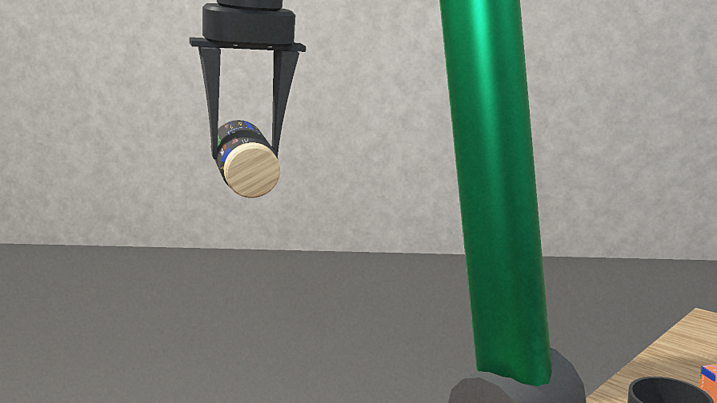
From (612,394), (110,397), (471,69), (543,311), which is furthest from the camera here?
(110,397)

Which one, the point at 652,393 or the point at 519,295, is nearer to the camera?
the point at 519,295

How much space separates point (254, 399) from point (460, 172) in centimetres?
168.1

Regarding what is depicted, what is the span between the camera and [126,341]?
2.361 m

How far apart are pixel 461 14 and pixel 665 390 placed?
41.1cm

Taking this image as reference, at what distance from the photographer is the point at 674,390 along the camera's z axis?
583 millimetres

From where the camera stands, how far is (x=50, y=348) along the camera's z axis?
2.312m

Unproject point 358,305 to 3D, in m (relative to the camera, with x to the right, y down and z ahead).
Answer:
(-0.002, 0.440, 2.667)

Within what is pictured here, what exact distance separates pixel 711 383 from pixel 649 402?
11.8cm

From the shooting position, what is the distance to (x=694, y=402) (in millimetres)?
570

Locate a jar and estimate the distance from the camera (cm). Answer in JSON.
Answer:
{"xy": [246, 159], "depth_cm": 62.5}

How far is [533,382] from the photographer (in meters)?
0.435

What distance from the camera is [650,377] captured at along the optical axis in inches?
23.08

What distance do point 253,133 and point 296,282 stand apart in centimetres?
233.5

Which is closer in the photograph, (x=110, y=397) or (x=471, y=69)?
(x=471, y=69)

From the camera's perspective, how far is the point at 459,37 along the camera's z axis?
16.30 inches

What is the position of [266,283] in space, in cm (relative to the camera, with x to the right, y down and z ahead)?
(-43.3, 38.4, 294.1)

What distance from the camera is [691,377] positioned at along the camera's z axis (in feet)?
2.635
